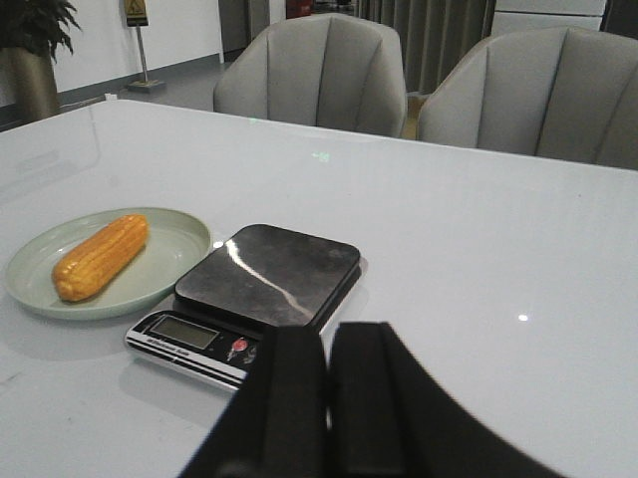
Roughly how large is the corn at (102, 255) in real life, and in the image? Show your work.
Actual span ~ 12.2 cm
Edges: (57, 292), (147, 221)
Span in the image = sqrt((147 - 57)**2 + (292 - 221)**2) = 115 px
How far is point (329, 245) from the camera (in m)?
0.497
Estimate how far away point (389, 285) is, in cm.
50.5
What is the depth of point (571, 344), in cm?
43.1
